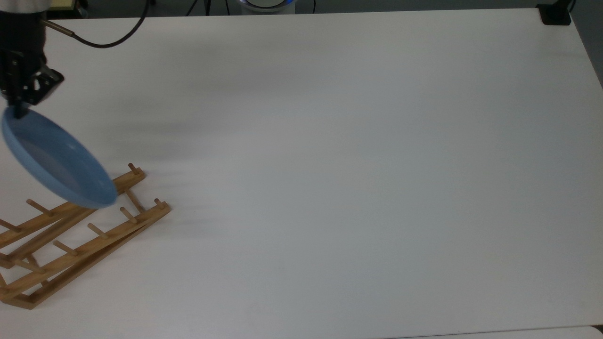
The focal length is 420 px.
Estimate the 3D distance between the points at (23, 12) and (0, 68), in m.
0.102
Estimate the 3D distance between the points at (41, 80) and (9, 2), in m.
0.114
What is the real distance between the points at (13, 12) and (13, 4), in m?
0.023
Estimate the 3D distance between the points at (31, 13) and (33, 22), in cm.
2.3
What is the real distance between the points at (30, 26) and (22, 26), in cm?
0.8
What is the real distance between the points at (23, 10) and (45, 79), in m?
0.097
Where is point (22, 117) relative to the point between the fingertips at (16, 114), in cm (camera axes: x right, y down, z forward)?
1.4, 0.5, -0.9
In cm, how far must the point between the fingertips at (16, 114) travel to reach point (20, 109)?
2.3
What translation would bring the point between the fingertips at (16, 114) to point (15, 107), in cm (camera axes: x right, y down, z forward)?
1.4, -0.8, -2.3
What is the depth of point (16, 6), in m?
0.495
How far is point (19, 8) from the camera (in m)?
0.498
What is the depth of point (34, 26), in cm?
53.0
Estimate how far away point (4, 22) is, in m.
0.506
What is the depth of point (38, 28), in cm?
53.8
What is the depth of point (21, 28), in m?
0.521
